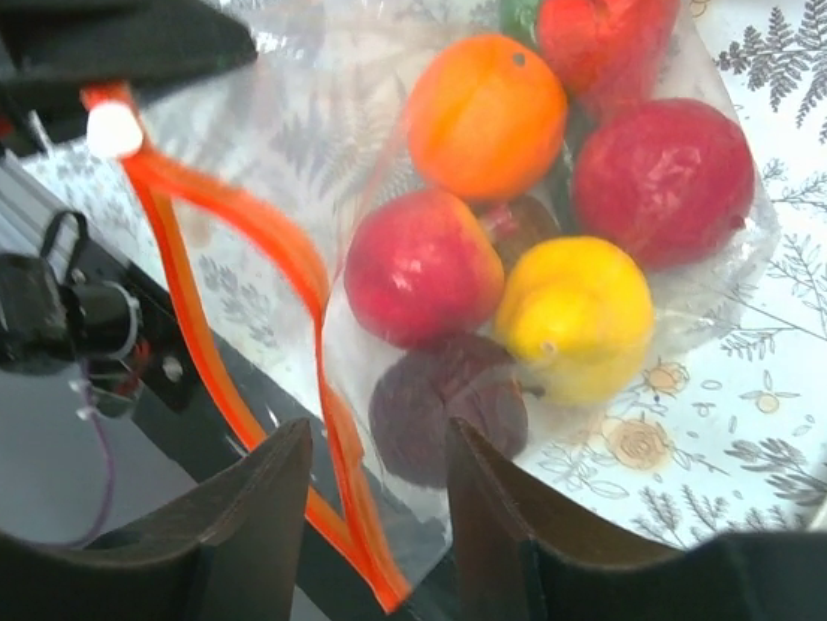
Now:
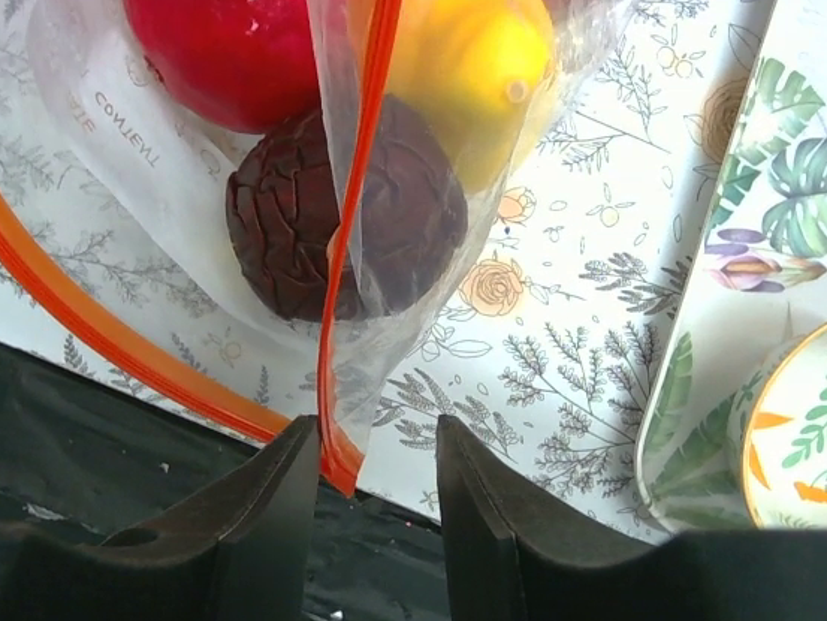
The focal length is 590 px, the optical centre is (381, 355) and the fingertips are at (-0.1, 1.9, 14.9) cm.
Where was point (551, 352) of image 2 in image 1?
[685, 512]
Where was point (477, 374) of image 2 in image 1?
[612, 513]
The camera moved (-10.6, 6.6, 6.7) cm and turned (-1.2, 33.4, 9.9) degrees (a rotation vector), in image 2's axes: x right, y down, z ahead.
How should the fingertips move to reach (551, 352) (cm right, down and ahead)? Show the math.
In image 1: (685, 512)
Lens distortion: small
With the camera's turn undone = (685, 512) rotated by (1.2, -33.4, -9.9) degrees = (337, 461)
Parallax in x = 337 - 551 = -214 px
Pixels from centre = 337 - 381 = -44 px
Depth = (focal length * move right - pixels from centre * move ahead) / parallax = (590 * (-10.6) - (-44) * 6.7) / (-214) = (-6254 - (-294.8)) / (-214) = -5959.2 / (-214) = 27.8 cm
Right of the camera = (x - centre x) * depth / focal length = (551 - 381) * 27.8 / 590 = 8.0 cm
Down from the camera = (y - centre y) * depth / focal length = (352 - 355) * 27.8 / 590 = -0.1 cm
Offset = (right, down, depth) - fingertips = (8.0, -0.1, 27.8) - (-0.1, 1.9, 14.9) = (8.1, -2.0, 12.9) cm
Between the fingers? no
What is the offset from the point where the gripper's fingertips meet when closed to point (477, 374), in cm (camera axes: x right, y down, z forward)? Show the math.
In image 1: (612, 513)
Lens distortion: small
With the camera's turn undone = (612, 513) rotated by (1.2, -33.4, -9.9) degrees = (278, 481)
Parallax in x = 278 - 477 = -199 px
Pixels from centre = 278 - 381 = -103 px
Depth = (focal length * move right - pixels from centre * move ahead) / parallax = (590 * (-10.6) - (-103) * 6.7) / (-199) = (-6254 - (-690.1)) / (-199) = -5563.9 / (-199) = 28.0 cm
Right of the camera = (x - centre x) * depth / focal length = (477 - 381) * 28.0 / 590 = 4.6 cm
Down from the camera = (y - centre y) * depth / focal length = (374 - 355) * 28.0 / 590 = 0.9 cm
Offset = (right, down, depth) - fingertips = (4.6, 0.9, 28.0) - (-0.1, 1.9, 14.9) = (4.7, -1.0, 13.1) cm
Between the fingers? no
